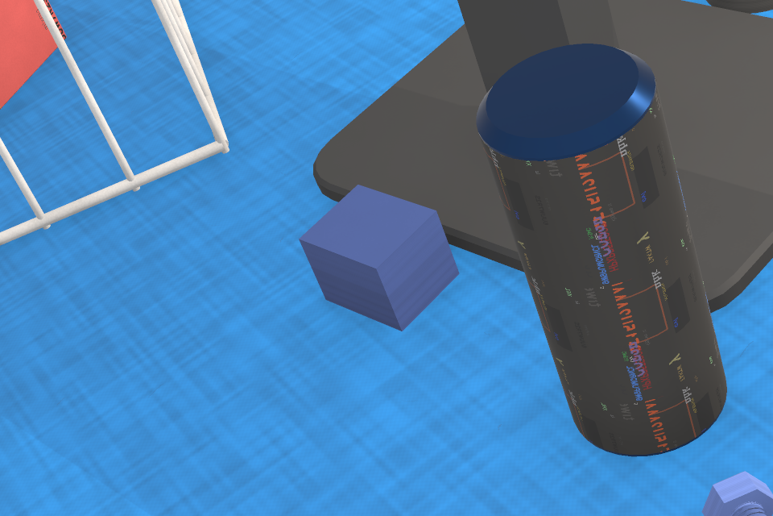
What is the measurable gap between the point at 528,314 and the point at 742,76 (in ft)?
0.475

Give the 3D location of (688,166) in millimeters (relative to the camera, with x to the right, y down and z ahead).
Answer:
(118, -36, 592)

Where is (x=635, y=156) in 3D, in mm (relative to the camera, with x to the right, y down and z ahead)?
(70, -29, 425)

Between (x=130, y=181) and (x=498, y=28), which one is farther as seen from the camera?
(x=130, y=181)

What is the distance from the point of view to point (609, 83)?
43.1 centimetres

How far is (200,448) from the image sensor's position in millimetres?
570

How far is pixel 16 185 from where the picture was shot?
758mm

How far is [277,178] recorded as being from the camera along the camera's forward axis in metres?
0.691

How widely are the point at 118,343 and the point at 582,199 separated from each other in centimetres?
27.1

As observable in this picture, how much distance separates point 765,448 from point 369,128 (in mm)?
261

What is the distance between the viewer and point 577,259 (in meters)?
0.443

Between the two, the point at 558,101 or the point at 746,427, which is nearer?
the point at 558,101

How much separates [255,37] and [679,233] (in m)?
0.394

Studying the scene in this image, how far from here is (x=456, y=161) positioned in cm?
64.1

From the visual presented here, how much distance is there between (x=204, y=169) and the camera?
715 mm

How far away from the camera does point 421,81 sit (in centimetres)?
69.7

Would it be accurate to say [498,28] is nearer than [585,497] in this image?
No
